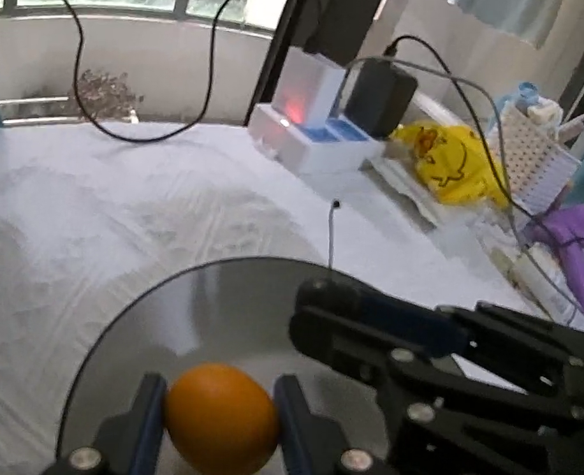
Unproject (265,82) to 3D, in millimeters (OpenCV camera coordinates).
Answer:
(-24, -177, 421)

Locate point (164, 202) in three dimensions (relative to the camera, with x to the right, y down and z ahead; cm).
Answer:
(-7.2, -2.1, 21.6)

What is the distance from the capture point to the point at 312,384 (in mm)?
158

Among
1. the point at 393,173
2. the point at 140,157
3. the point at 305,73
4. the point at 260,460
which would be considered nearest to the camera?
the point at 260,460

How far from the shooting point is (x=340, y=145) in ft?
1.01

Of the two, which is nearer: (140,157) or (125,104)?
(140,157)

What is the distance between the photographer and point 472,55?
62.38 inches

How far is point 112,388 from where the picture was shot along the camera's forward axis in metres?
0.10

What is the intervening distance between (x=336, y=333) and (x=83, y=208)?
0.480 feet

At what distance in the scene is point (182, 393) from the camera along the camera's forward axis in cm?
9.8

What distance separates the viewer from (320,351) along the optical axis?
135mm

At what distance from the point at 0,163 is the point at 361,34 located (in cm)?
35.0

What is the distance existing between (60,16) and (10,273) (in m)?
1.54

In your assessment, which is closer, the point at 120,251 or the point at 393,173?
the point at 120,251

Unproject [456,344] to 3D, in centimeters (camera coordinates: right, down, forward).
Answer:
(6.7, 4.0, 14.2)

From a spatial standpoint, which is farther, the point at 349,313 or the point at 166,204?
the point at 166,204

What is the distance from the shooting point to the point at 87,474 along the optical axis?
59mm

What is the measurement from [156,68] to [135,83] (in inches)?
4.43

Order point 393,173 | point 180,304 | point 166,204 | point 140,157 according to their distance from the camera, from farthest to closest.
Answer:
1. point 393,173
2. point 140,157
3. point 166,204
4. point 180,304

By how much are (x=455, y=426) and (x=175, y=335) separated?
0.329ft

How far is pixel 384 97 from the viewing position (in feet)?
1.06

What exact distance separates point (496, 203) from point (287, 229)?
0.25 m

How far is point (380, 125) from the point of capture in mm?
338
